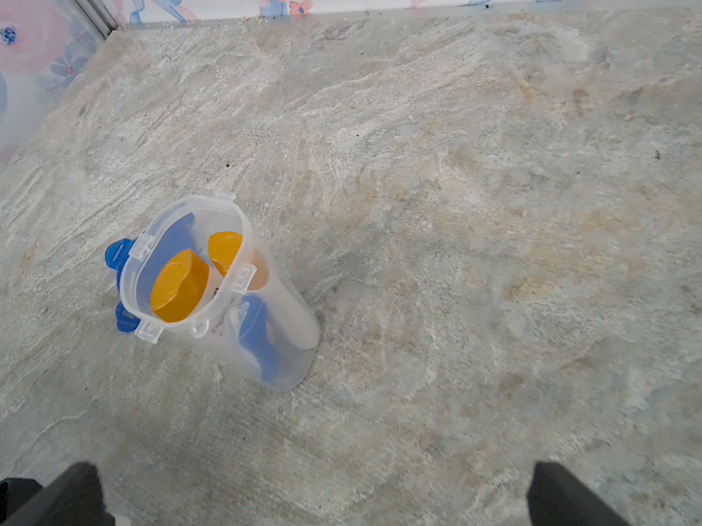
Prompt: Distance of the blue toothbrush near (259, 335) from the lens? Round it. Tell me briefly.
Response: I'd say 27 cm.

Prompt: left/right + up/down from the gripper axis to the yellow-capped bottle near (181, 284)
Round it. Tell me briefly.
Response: It's 9 cm left and 6 cm down.

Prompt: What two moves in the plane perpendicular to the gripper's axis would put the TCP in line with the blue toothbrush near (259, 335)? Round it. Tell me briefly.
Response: Shift 4 cm left and 9 cm down.

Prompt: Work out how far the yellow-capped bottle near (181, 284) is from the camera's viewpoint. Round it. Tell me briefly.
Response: The yellow-capped bottle near (181, 284) sits about 27 cm away.

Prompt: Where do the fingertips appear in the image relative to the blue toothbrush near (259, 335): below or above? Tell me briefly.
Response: In the image, the fingertips are below the blue toothbrush near (259, 335).

